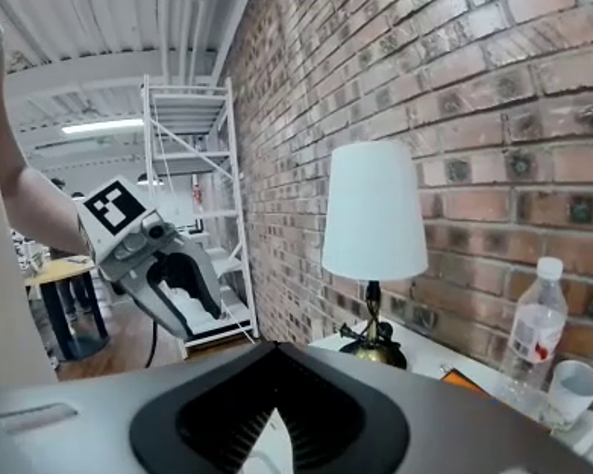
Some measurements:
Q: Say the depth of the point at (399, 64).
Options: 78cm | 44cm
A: 44cm
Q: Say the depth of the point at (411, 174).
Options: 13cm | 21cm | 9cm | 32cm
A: 32cm
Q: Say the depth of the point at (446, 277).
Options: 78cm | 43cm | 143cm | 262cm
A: 43cm
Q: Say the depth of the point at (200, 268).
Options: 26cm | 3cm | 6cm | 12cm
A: 26cm
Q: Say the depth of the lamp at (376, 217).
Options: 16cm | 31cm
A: 31cm
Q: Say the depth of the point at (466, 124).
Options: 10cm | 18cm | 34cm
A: 34cm
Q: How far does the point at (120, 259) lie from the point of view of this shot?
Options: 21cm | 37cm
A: 21cm
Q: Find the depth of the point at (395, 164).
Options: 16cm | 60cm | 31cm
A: 31cm
